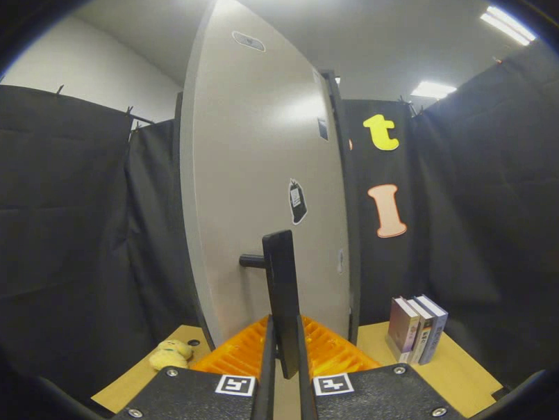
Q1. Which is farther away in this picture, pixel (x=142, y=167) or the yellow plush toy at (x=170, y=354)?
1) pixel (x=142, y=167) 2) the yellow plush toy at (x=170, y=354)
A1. 1

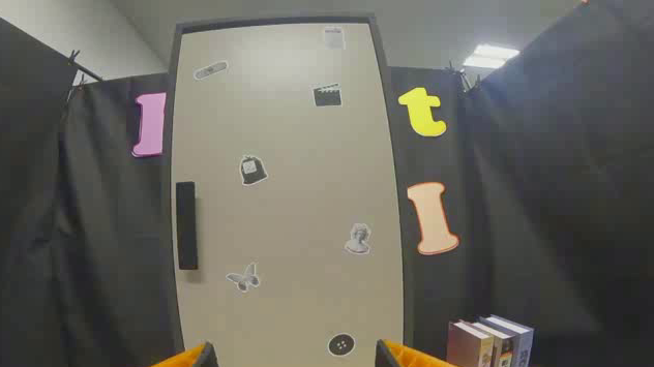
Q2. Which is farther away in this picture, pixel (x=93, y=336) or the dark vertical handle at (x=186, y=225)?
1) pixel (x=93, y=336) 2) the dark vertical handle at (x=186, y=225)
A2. 1

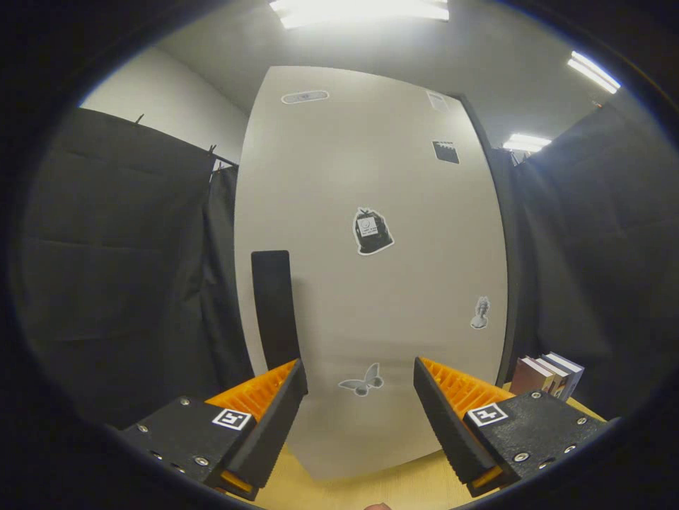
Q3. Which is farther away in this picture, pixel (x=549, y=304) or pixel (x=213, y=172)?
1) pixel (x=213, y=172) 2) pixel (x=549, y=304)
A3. 1

